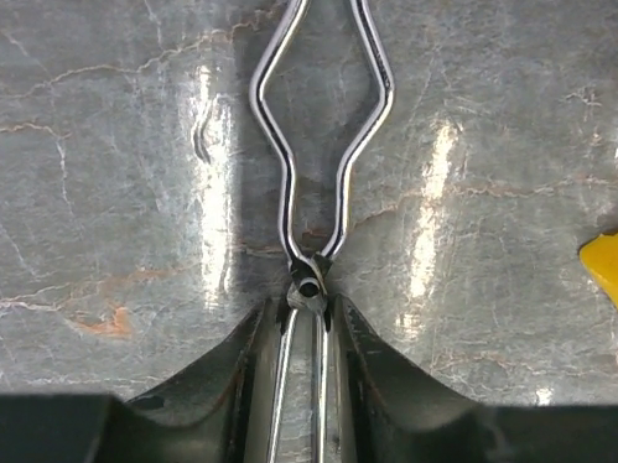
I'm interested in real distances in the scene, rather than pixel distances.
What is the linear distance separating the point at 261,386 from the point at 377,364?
0.029 meters

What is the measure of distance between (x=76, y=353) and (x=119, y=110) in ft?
0.275

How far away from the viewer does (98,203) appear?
135 millimetres

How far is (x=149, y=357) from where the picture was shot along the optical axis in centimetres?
15.9

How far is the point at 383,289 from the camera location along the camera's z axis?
0.148 meters

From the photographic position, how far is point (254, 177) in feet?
0.432

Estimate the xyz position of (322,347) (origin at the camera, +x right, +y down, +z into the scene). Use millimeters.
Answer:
(4, 38, 157)

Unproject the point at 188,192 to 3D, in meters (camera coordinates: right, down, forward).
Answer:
(-0.033, -0.011, 0.133)

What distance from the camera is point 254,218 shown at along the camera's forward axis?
5.39 inches

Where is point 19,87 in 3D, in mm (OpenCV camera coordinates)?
(-72, -36, 121)

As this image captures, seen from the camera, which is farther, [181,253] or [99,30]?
[181,253]

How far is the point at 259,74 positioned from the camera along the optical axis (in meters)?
0.120

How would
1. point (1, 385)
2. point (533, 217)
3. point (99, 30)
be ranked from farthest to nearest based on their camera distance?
1. point (1, 385)
2. point (533, 217)
3. point (99, 30)

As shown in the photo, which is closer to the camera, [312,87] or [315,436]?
[312,87]

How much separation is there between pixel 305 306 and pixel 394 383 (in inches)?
2.71

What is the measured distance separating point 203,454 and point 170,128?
3.70 inches

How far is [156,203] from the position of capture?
0.442 ft

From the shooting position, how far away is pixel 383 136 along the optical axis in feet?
0.417

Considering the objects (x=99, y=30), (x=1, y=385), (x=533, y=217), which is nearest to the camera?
(x=99, y=30)

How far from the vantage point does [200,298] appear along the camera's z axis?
149 mm

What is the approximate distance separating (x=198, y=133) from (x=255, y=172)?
0.70 inches

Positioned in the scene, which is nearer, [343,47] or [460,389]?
[343,47]

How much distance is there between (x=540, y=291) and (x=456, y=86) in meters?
0.070
